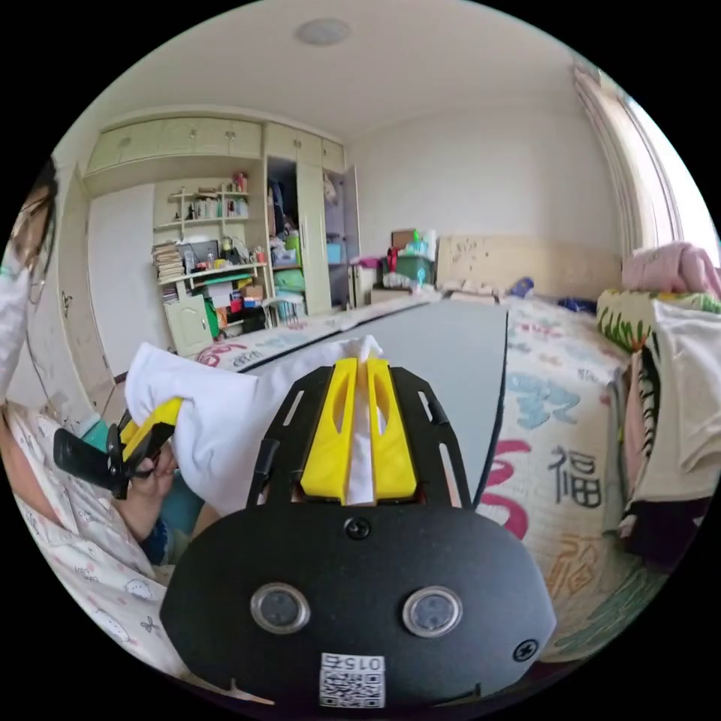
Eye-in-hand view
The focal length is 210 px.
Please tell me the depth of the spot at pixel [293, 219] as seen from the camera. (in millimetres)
About 3206 mm
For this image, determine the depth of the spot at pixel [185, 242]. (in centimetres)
About 234.1 cm
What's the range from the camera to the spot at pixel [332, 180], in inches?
About 133.5 in
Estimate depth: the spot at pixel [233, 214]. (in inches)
About 108.0 in
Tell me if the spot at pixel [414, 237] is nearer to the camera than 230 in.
Yes
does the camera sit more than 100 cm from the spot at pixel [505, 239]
Yes
